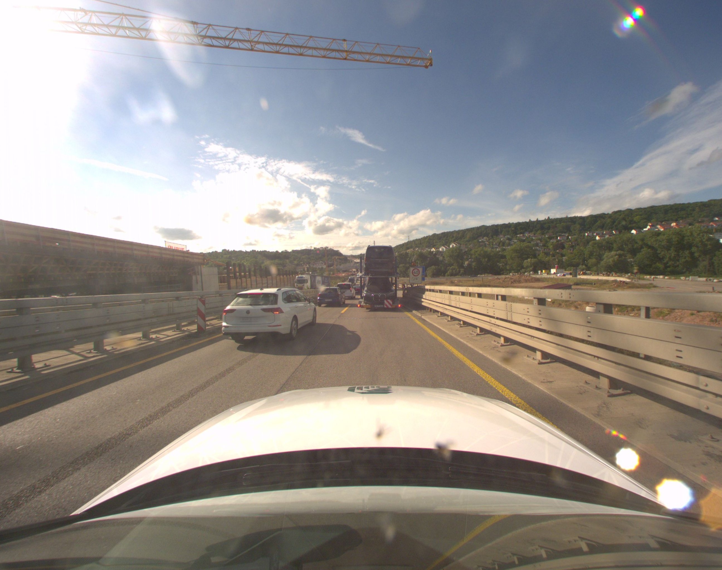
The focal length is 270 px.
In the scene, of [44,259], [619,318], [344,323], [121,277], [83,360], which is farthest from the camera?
[121,277]

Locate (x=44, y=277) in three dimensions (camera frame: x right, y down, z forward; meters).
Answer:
(-25.12, -0.49, 21.07)

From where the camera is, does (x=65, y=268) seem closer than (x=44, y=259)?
No

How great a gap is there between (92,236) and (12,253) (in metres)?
4.42

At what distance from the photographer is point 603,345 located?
11.7 feet

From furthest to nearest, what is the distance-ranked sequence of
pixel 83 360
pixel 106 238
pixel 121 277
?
pixel 121 277 → pixel 106 238 → pixel 83 360

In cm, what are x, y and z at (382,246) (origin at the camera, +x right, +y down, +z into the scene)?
(93, -210, 1550)

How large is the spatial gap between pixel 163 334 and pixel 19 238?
19.1m

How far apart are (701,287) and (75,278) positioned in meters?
124

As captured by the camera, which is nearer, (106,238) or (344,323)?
(344,323)

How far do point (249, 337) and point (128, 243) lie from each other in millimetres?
27745

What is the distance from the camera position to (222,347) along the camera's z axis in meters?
6.49

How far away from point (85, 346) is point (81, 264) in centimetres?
2717

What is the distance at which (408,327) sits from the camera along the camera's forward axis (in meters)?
9.19

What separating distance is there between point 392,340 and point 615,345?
4.64 m

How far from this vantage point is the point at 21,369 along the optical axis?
4.86 metres

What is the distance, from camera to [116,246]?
79.0ft

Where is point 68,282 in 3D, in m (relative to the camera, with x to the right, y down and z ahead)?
(-25.04, -0.08, 22.71)

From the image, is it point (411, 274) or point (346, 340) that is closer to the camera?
point (346, 340)

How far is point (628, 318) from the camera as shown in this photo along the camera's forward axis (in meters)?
3.04

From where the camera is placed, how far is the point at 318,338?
25.1 ft

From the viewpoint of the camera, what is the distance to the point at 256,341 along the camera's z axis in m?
6.56

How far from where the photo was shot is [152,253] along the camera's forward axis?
28.3 metres
